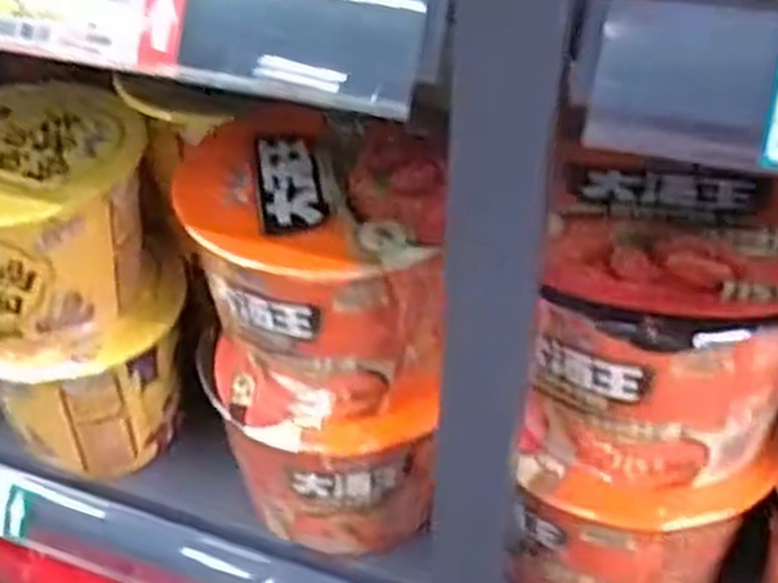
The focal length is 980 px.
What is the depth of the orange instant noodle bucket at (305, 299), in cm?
48.6
